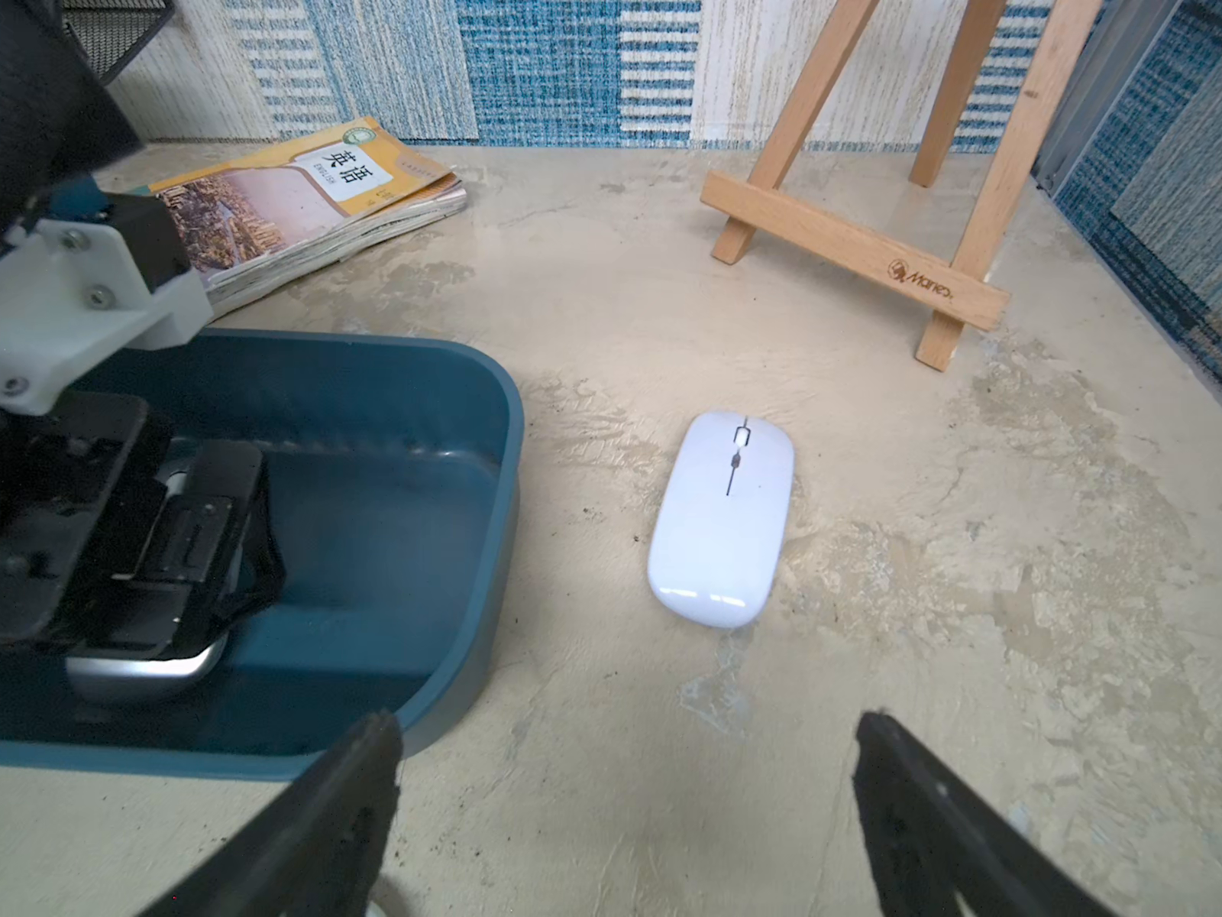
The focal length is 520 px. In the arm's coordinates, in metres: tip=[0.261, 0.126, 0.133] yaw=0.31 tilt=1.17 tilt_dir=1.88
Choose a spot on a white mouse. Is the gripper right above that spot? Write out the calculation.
White mouse: at (725, 504)
Spot straight below the gripper: (630, 835)
Offset right in the picture ≈ 0.043 m
Offset up in the picture ≈ 0.117 m
Picture right, in the arm's axes = (cos(yaw), sin(yaw)) = (cos(0.31), sin(0.31)) = (0.952, 0.305)
Picture up, in the arm's axes = (-sin(yaw), cos(yaw)) = (-0.305, 0.952)
Move = offset right · picture right + offset up · picture up = 0.043 · (0.952, 0.305) + 0.117 · (-0.305, 0.952) = (0.005, 0.124) m
Target = tip + move = (0.261, 0.126) + (0.005, 0.124) = (0.266, 0.250) m
Distance to move = √(0.005² + 0.124²) = 0.124 m
Lined up (within 0.02 m)? 0.124 ≥ 0.02, so no
